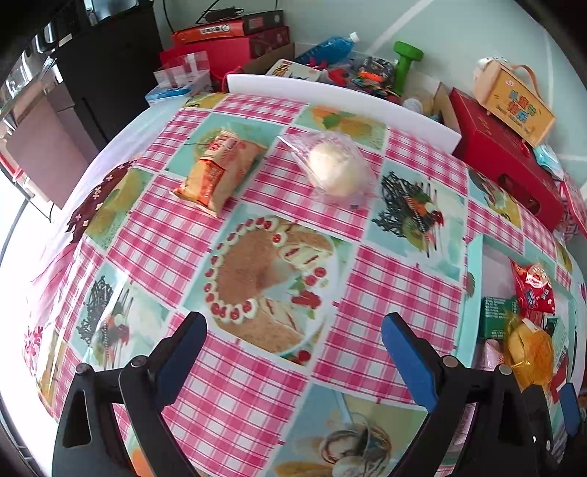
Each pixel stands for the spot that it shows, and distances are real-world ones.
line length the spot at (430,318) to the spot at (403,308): 3.1 cm
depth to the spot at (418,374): 6.9 cm
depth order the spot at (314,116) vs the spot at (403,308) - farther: the spot at (314,116)
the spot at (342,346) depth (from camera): 16.3 cm
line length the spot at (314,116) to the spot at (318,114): 0.8 cm
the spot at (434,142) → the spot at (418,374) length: 33.4 cm
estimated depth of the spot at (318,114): 26.2 cm
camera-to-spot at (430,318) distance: 17.2 cm
